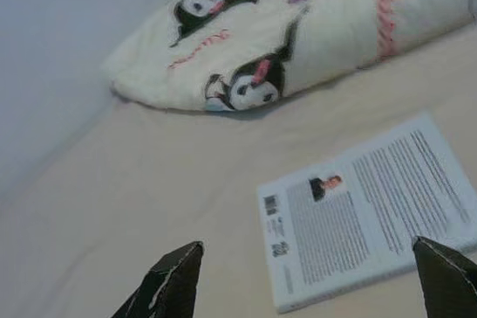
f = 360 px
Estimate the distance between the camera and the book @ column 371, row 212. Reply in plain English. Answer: Judging by eye, the book @ column 371, row 212 is 340 mm from the camera.
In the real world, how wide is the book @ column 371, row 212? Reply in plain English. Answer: Width-wise, the book @ column 371, row 212 comes in at 201 mm.
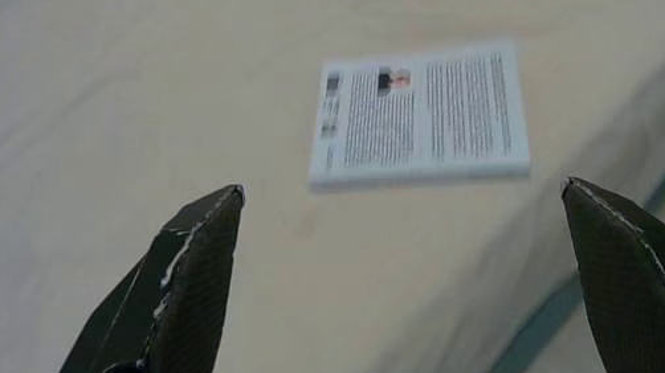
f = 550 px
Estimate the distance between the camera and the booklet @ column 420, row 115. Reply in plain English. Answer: Judging by eye, the booklet @ column 420, row 115 is 524 mm from the camera.
